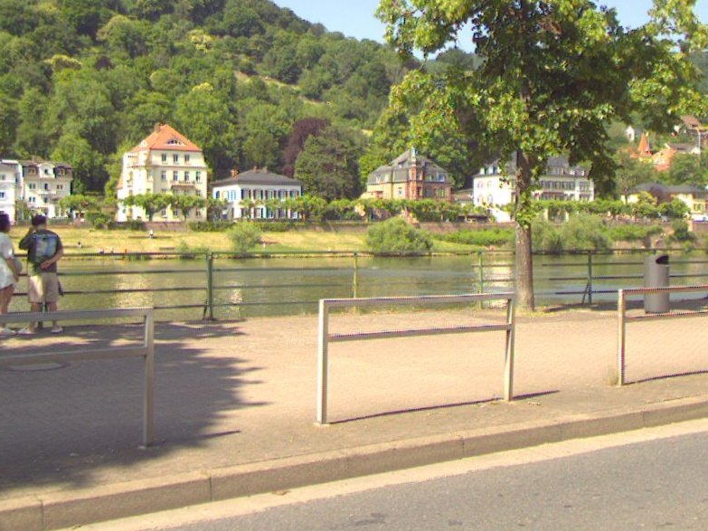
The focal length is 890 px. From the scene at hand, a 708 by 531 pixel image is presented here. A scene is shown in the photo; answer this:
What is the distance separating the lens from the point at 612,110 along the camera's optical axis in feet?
60.2

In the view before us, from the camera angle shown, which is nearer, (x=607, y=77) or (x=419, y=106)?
(x=607, y=77)

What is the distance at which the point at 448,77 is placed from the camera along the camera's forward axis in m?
16.2

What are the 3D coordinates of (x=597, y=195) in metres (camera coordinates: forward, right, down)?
(16.46, 4.31, -1.22)

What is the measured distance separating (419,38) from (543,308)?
5139 mm

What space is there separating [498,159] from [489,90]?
1.17 m

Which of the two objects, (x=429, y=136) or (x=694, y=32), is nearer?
(x=694, y=32)

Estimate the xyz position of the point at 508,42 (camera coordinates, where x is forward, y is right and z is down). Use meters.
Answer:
(15.67, 2.66, -3.72)

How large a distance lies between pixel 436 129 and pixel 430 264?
2.41 m

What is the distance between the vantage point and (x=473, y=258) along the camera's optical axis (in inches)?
656

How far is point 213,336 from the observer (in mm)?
11560

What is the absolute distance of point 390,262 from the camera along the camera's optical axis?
15780 millimetres

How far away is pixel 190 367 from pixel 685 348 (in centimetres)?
601

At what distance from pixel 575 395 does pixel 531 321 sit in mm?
6145

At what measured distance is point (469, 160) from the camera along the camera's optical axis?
1744 centimetres

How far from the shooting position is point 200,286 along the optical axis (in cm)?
1403

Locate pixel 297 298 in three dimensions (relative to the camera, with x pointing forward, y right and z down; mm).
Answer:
(14800, -949, 529)

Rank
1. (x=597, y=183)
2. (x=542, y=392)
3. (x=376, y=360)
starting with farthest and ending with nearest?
1. (x=597, y=183)
2. (x=376, y=360)
3. (x=542, y=392)

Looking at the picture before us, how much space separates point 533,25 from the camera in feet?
53.0

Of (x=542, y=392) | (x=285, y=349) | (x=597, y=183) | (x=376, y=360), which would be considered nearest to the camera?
(x=542, y=392)

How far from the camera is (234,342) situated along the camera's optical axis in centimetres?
1098

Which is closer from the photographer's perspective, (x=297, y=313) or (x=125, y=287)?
(x=125, y=287)

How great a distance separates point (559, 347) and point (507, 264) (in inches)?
185
